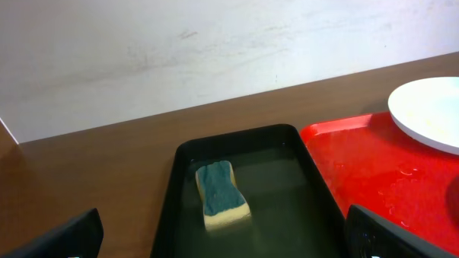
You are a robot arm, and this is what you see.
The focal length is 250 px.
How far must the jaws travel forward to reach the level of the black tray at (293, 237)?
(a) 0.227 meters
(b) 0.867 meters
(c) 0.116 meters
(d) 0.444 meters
c
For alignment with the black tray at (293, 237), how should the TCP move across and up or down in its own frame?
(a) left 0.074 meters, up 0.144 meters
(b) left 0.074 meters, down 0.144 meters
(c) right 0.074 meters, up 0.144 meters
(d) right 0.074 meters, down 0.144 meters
d
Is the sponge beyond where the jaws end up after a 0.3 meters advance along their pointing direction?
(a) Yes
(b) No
b
